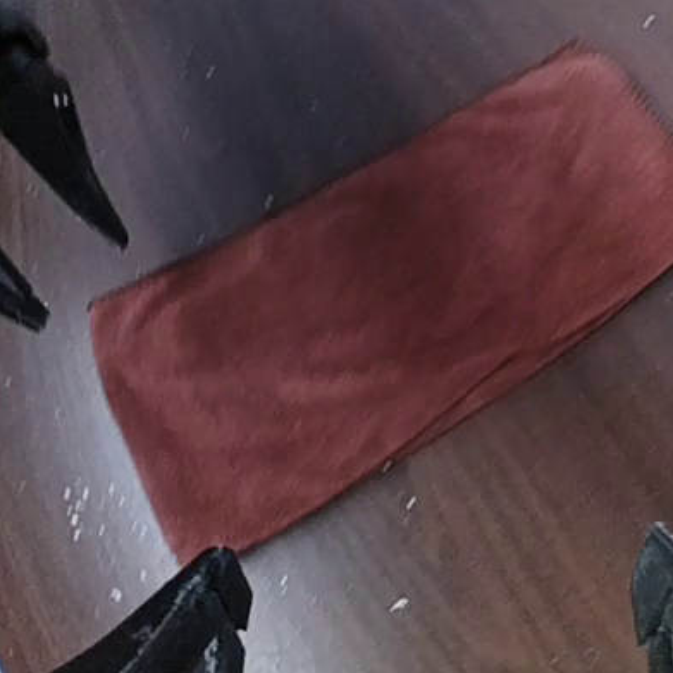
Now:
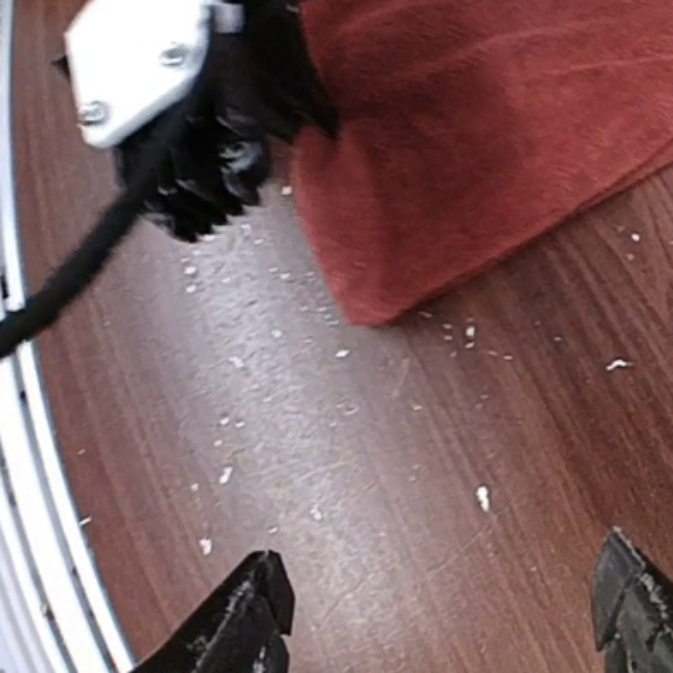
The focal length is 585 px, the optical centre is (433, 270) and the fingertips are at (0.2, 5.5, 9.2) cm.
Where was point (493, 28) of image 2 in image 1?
[283, 319]
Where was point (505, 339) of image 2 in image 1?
[311, 585]
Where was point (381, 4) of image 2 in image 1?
[196, 285]
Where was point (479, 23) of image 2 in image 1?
[272, 312]
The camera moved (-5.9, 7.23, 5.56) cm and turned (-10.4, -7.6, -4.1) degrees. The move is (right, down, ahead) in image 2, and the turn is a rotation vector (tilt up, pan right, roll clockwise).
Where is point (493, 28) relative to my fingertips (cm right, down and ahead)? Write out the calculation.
Match in image 1: (283, 319)
Lens distortion: too large to triangulate
Depth by eye: about 23.9 cm
Right of the camera: about 2.6 cm
Down from the camera: about -10.5 cm
From the fingertips = (right, down, depth) - fingertips = (2.6, -10.5, 23.9) - (0.2, 5.5, 9.2) = (2.4, -16.0, 14.7) cm
Is that point where the fingertips would close? no
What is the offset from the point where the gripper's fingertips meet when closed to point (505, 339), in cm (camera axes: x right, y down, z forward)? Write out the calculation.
Match in image 1: (311, 585)
Lens distortion: too large to triangulate
Depth by eye: about 21.4 cm
Right of the camera = (x - centre x) * depth / focal length = (505 - 433) * 21.4 / 585 = 2.6 cm
Down from the camera = (y - centre y) * depth / focal length = (339 - 270) * 21.4 / 585 = 2.5 cm
From the fingertips = (right, down, depth) - fingertips = (2.6, 2.5, 21.4) - (0.2, 5.5, 9.2) = (2.4, -3.0, 12.2) cm
Is that point where the fingertips would close? no
